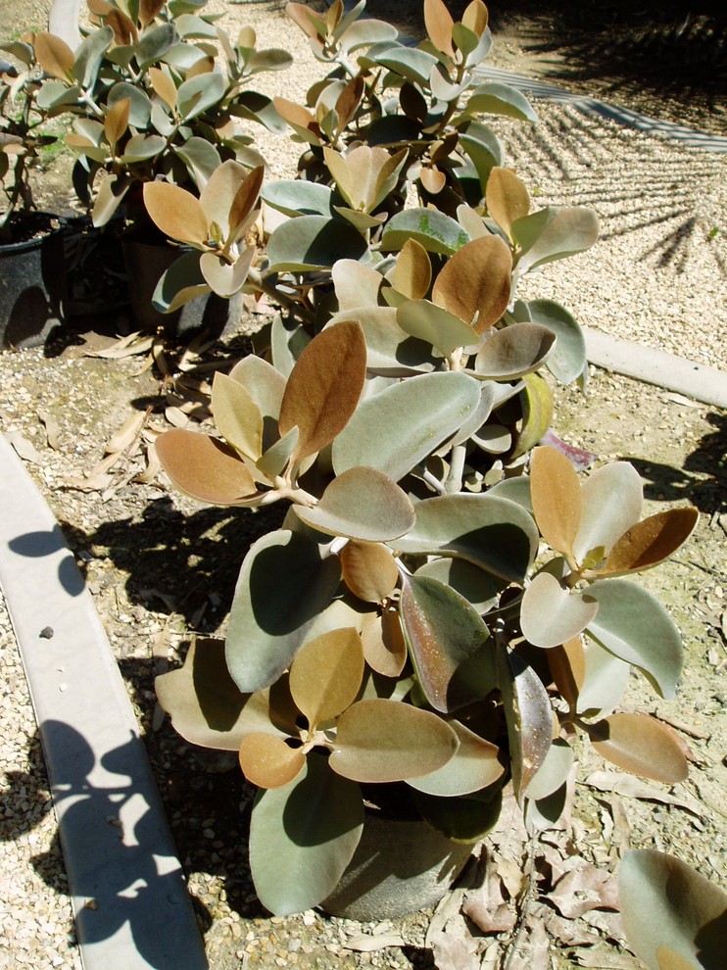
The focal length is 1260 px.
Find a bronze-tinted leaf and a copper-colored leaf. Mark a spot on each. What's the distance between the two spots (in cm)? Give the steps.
Bronze-tinted leaf: pixel (524, 717), depth ≈ 86.7 cm
Copper-colored leaf: pixel (324, 387), depth ≈ 84.0 cm
Gap across the image ≈ 26.3 cm
Depth gap = 86.7 − 84.0 = 2.7 cm
Distance = √(gap across the image² + depth gap²) = √(26.3² + 2.7²) = 26.4 cm
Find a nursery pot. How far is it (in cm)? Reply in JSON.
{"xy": [396, 869], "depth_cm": 104.6}
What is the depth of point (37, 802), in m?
1.208
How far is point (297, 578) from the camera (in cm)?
87.8
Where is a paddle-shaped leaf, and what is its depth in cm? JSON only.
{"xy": [277, 606], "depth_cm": 86.4}
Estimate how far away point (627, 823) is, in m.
1.248
